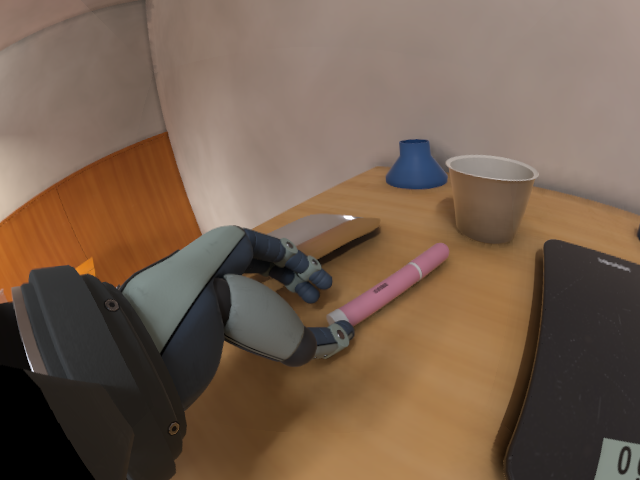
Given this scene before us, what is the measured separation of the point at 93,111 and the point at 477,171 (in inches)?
88.24

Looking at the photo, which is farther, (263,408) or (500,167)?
(500,167)

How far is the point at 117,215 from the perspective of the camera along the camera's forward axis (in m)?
1.449

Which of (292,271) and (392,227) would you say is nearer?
(292,271)

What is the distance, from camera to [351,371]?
131mm

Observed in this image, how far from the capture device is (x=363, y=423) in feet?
0.329

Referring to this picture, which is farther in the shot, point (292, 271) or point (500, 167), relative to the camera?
point (500, 167)

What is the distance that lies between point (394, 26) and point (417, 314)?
19.79 inches

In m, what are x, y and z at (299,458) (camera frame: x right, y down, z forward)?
(-0.010, 0.108, 0.087)

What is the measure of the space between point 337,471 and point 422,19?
1.906ft

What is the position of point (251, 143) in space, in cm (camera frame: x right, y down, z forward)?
(-25.6, -36.1, 84.8)

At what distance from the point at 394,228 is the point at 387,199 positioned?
9.3 centimetres

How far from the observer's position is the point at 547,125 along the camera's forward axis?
0.808 ft

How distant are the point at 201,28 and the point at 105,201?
4.693ft

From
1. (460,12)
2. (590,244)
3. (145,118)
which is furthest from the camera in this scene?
(145,118)

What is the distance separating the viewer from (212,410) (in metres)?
0.115

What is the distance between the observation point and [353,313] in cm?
15.5

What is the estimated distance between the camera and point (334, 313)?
0.510ft

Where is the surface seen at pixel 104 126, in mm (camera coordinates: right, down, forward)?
(-1621, -854, 1204)

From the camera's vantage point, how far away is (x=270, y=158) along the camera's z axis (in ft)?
2.659

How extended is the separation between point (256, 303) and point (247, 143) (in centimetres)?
91.7

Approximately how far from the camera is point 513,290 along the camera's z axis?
149 millimetres

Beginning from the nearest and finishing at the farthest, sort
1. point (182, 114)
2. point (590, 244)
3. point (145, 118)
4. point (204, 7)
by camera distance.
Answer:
1. point (590, 244)
2. point (204, 7)
3. point (182, 114)
4. point (145, 118)
